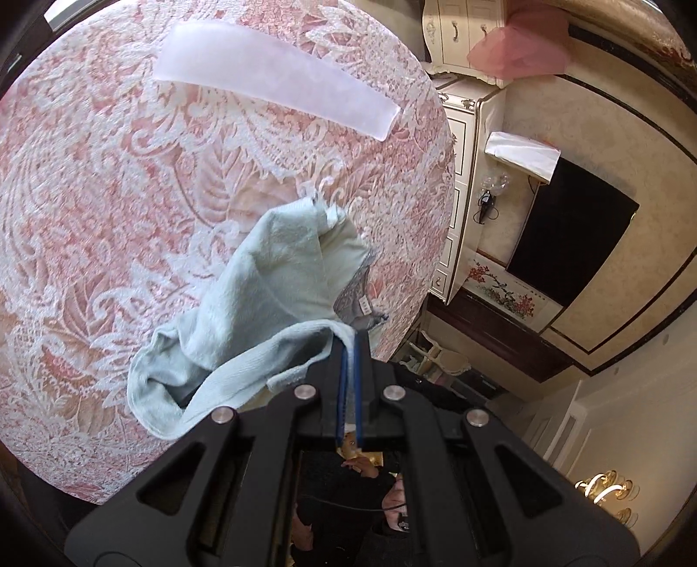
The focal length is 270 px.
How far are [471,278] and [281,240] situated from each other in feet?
9.300

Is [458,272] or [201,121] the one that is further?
[458,272]

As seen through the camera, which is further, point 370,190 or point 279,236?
point 370,190

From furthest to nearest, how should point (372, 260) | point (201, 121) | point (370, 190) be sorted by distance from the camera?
point (372, 260), point (370, 190), point (201, 121)

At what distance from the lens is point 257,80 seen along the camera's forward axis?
0.390 ft

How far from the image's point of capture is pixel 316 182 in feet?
0.649

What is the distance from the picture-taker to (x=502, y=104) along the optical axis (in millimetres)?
1106

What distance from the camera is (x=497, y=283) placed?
2.417 metres

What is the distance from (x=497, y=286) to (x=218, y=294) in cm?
278.5

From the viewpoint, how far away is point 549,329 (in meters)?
2.212

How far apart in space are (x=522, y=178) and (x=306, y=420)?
1.960 metres

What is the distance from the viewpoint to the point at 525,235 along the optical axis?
1.748m

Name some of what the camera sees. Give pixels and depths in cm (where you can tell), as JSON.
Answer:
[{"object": "pink bag", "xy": [519, 57]}, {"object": "long white translucent strip", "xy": [275, 83], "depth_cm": 12.8}, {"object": "white cabinet", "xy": [462, 196], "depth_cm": 144.4}, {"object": "pale green shirt", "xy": [279, 301]}]

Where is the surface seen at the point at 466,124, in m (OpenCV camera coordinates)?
(0.555, -0.708, 1.071)

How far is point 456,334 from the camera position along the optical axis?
3.786 metres

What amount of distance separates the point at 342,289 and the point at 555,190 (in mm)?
1768

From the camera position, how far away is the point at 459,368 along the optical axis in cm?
387.3

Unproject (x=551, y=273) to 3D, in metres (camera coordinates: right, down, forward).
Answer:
(1.632, 0.011, 1.749)
